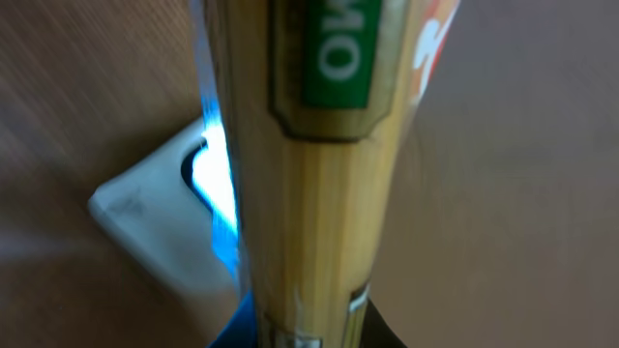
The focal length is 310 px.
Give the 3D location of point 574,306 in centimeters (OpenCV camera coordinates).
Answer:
(21.8, 11.0, 25.4)

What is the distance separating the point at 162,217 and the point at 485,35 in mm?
214

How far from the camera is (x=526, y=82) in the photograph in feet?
0.632

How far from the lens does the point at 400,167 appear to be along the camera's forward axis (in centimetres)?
26.7

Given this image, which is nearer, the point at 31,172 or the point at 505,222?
the point at 31,172

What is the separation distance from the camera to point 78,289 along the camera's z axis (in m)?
0.166

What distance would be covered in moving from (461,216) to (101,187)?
264 millimetres

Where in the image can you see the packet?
(309, 165)

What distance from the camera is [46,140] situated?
0.165m

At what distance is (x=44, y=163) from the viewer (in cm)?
16.3

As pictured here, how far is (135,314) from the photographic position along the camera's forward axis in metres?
0.185

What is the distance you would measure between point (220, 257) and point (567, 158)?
22.6cm

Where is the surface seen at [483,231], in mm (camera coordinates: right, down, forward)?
(147, 49, 259)

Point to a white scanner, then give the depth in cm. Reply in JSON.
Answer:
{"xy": [155, 217], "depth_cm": 15.6}

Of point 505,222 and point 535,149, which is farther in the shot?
point 505,222

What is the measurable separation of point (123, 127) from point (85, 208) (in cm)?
5.4

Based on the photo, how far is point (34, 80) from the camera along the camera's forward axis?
0.540 feet

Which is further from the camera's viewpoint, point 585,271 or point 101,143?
point 585,271

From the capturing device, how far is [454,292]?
0.309 meters
